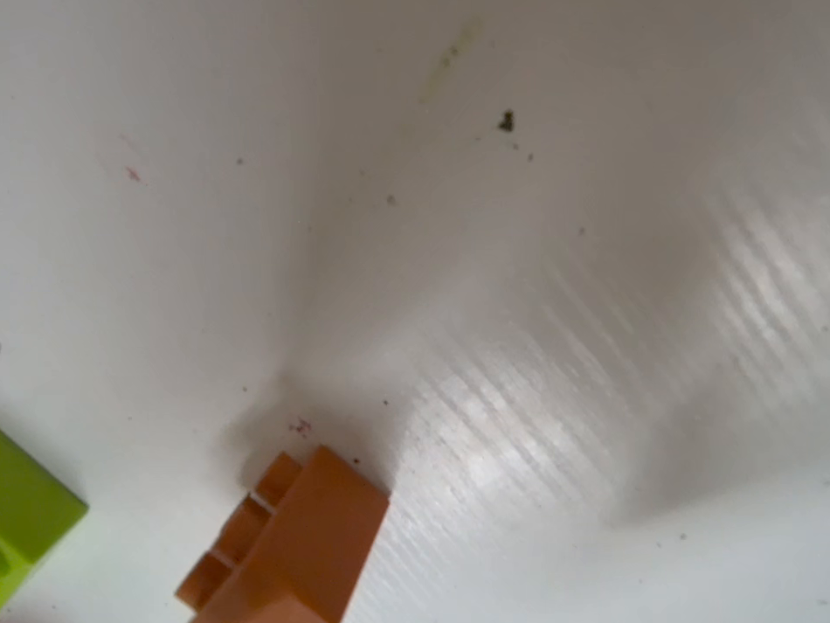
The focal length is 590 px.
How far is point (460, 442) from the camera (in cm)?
11.7
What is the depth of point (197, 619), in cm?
10.5
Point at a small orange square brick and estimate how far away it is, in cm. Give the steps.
Pixel: (289, 571)
Edges: (225, 524), (343, 613)
Size in the image = sqrt((343 - 225)**2 + (613 - 524)**2) = 148 px
Real size ~ 2.8 cm
Depth = focal length * real size / size in the image = 590 * 2.8 / 148 = 11.2 cm
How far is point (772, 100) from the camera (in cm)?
8.5
